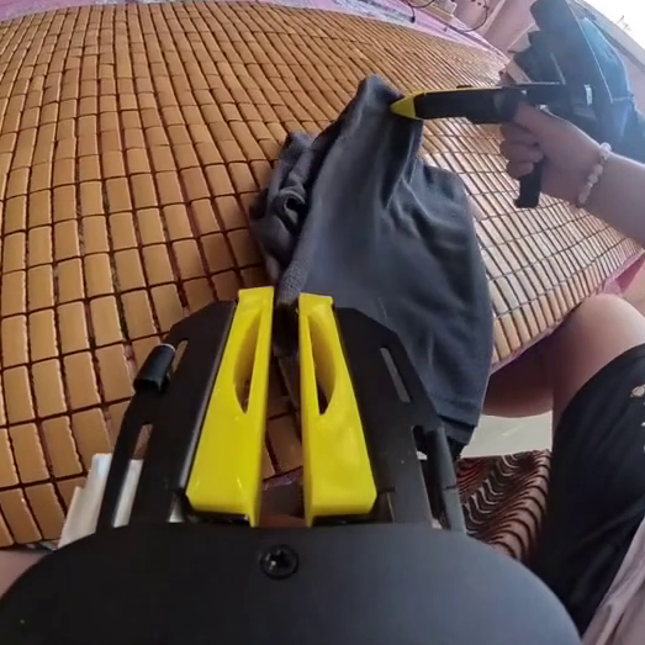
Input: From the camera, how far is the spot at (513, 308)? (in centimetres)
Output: 36.3 centimetres.
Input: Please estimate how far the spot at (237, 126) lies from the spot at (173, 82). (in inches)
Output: 5.0 inches.
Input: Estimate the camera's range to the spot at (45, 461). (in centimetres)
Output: 16.9 centimetres.
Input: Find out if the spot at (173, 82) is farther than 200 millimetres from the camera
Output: Yes.
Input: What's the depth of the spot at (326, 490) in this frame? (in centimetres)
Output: 6.6 centimetres.
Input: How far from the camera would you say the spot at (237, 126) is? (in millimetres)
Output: 342 millimetres.
